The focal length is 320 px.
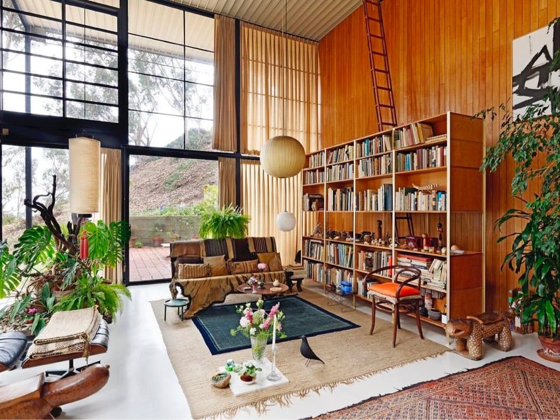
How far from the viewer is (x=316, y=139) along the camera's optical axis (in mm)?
7029

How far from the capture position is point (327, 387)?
8.04 ft

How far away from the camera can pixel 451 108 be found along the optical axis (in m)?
4.27

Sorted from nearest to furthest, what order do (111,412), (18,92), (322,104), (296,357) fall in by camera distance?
1. (111,412)
2. (296,357)
3. (18,92)
4. (322,104)

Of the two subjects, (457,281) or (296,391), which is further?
(457,281)

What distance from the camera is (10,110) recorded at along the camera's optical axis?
471 centimetres

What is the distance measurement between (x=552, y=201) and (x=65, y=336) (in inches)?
157

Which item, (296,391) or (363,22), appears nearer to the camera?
(296,391)

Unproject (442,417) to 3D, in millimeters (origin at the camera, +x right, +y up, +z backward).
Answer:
(1054, -1348, -2120)

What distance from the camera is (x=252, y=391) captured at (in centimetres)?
235

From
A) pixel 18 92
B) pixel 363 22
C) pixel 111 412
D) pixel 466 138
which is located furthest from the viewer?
pixel 363 22

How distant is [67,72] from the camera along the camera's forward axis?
5097 mm

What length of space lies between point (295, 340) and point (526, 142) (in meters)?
2.78

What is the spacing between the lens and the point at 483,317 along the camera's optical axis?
3093 millimetres

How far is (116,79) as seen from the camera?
5448 mm

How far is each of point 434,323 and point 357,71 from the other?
4422 millimetres

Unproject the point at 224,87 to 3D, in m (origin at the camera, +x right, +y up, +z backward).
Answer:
(-1.08, 2.37, -6.13)

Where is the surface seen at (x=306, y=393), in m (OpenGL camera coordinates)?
(0.19, -1.35, -2.36)

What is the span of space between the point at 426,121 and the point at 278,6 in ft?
12.6

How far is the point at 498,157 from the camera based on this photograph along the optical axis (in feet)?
9.92

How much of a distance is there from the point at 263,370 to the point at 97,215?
416cm

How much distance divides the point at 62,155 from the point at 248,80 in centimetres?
361

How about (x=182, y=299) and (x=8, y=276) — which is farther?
(x=182, y=299)
